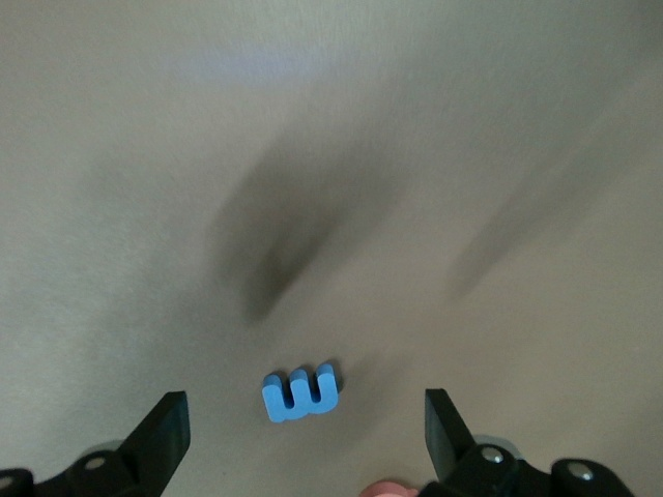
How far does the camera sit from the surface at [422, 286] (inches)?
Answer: 7.7 in.
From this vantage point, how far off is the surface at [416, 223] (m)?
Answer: 0.185 m.
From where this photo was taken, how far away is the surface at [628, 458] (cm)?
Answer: 25.9 cm.
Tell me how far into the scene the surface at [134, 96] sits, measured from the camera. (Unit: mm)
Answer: 152 mm.
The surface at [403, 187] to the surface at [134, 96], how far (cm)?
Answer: 11.5 cm.
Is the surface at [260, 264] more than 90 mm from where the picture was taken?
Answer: Yes.
